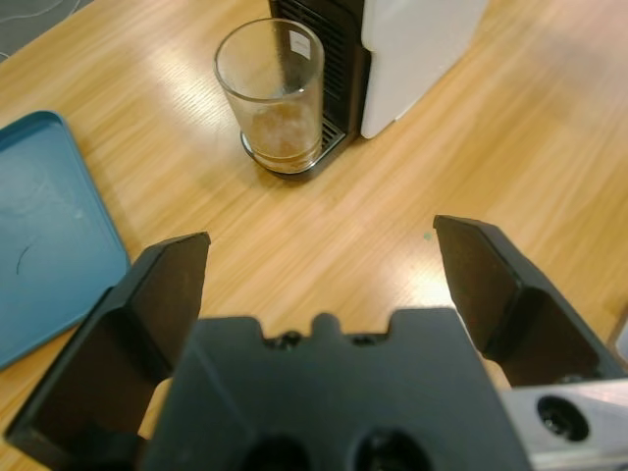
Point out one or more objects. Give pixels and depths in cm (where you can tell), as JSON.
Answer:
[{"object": "glass tumbler", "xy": [272, 93]}, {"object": "coffee", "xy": [280, 127], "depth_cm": 21.6}]

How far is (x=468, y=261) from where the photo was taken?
0.10 meters

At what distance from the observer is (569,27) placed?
1.154 feet

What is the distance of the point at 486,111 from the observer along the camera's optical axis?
0.31 meters

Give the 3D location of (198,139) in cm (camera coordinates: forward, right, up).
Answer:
(30.0, -12.6, 11.8)

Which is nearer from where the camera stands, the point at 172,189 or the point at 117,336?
the point at 117,336

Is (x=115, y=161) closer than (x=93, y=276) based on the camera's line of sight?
No

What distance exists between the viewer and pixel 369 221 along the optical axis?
0.27 meters

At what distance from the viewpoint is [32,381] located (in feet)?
0.75

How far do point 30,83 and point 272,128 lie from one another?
13.29 inches

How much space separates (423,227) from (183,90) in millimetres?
295

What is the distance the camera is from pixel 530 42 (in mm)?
342

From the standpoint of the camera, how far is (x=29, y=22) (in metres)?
1.34

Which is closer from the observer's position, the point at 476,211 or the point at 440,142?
the point at 476,211

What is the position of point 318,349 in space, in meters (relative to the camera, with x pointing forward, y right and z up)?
(0.051, 0.000, -0.017)

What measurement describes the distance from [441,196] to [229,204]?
0.20 m

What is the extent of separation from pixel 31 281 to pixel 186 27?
1.076ft

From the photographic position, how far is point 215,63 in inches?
8.03
